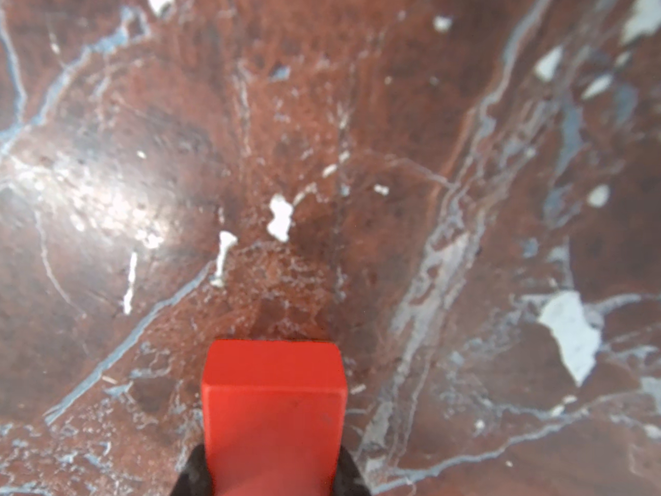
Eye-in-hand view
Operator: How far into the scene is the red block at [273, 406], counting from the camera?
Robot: roughly 2.8 in
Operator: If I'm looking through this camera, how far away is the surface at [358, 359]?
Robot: roughly 3.5 in
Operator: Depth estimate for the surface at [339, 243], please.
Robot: roughly 3.0 in
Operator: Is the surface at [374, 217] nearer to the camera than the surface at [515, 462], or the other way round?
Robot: the surface at [374, 217]
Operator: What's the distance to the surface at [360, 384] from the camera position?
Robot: roughly 3.6 in
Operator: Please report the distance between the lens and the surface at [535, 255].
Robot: roughly 3.3 in
